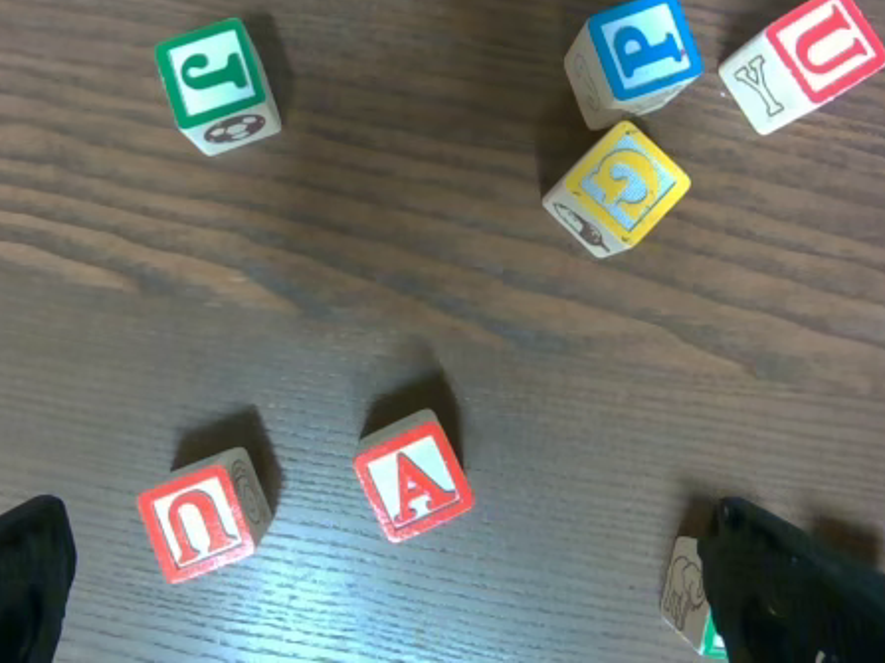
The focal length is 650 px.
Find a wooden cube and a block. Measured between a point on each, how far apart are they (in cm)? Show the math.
Wooden cube: pixel (624, 187), depth ≈ 20.1 cm
Block: pixel (818, 50), depth ≈ 20.1 cm
Gap across the image ≈ 7.6 cm
Depth gap = 20.1 - 20.1 = 0.0 cm
Total distance = sqrt(gap across the image^2 + depth gap^2) = sqrt(7.6^2 + 0.0^2) = 7.6 cm
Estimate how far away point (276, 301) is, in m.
0.232
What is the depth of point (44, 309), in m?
0.234
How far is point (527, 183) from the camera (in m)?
0.232
